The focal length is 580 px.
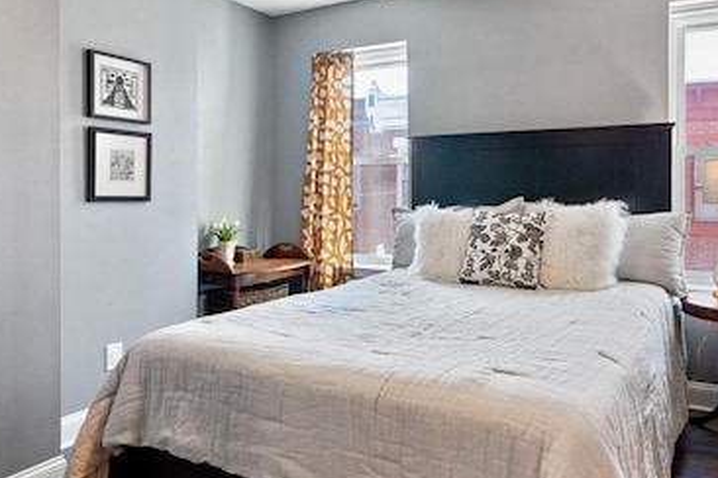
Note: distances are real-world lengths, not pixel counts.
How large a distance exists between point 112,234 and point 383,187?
1.89 meters

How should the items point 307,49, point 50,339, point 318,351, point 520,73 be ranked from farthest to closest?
point 307,49, point 520,73, point 50,339, point 318,351

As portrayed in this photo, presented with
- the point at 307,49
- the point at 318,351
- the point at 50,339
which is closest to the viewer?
the point at 318,351

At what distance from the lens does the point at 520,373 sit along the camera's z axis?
1.49 m

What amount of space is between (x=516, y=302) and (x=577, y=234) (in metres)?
0.57

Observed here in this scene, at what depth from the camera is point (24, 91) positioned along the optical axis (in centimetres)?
247

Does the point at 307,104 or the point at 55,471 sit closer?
the point at 55,471

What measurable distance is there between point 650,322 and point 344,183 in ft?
8.61

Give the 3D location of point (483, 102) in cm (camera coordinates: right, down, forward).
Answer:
(83, -90, 367)

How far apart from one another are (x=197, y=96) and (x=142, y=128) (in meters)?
0.52

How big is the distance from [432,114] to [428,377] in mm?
2718

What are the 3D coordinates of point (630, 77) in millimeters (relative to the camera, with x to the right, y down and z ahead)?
(1591, -943, 3113)

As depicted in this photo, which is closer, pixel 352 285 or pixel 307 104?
pixel 352 285

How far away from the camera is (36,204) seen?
8.41 ft

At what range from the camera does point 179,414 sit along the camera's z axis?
6.37ft

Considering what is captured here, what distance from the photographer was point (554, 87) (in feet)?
11.1

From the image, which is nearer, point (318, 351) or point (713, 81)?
point (318, 351)

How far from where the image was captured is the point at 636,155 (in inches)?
121

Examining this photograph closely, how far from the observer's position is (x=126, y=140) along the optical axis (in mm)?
3255

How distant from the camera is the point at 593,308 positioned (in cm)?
221

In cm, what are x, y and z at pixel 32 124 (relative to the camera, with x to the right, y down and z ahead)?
(-130, -48, 252)

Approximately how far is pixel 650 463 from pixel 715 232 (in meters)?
1.95

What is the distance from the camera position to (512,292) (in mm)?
2616
